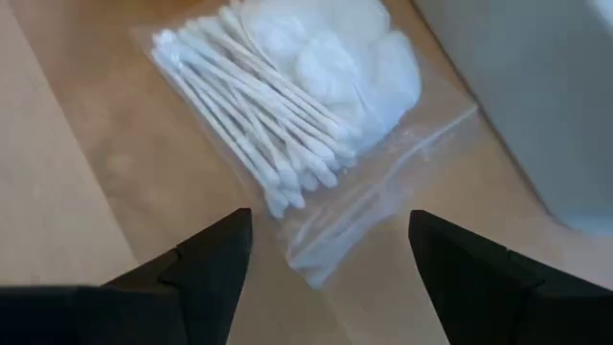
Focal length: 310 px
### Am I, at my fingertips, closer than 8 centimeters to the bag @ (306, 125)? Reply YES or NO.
YES.

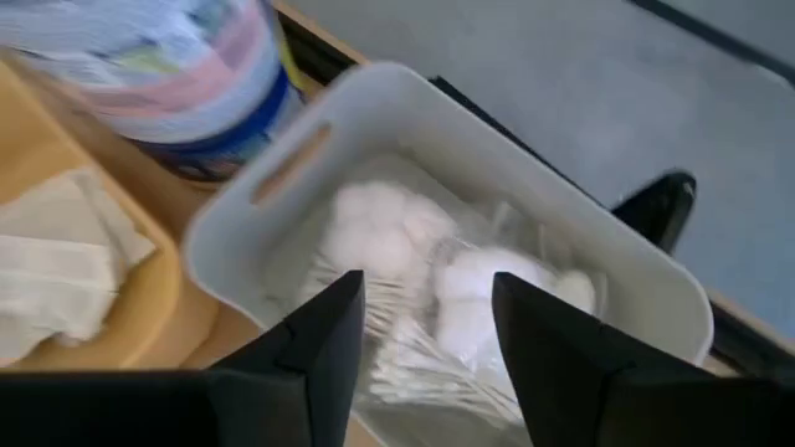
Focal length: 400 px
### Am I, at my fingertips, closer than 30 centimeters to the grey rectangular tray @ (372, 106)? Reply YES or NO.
YES.

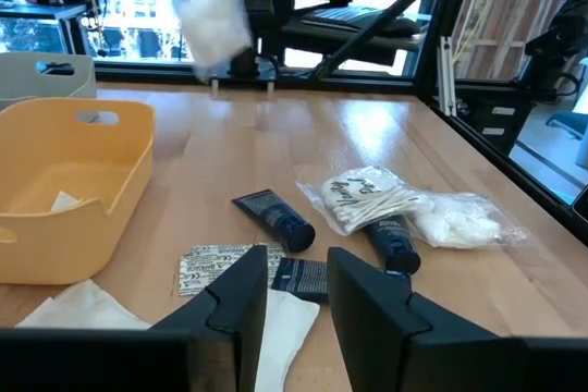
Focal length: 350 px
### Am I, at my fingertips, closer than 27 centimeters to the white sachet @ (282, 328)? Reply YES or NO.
YES.

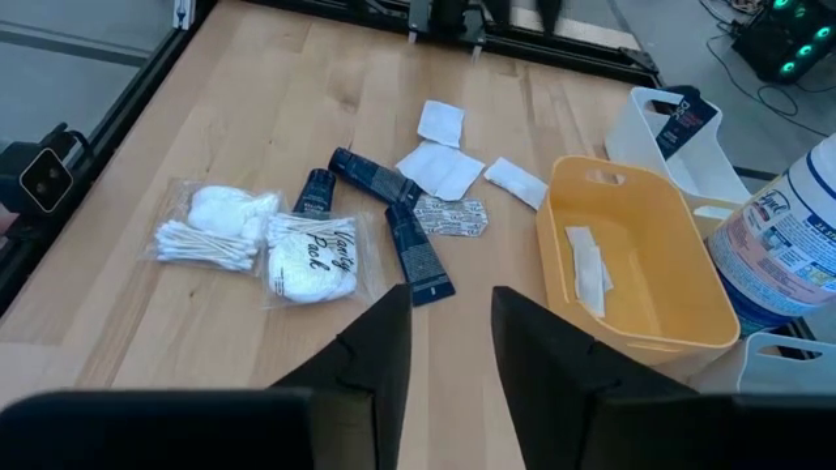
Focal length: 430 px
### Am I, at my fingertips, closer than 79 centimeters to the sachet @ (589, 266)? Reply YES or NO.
YES.

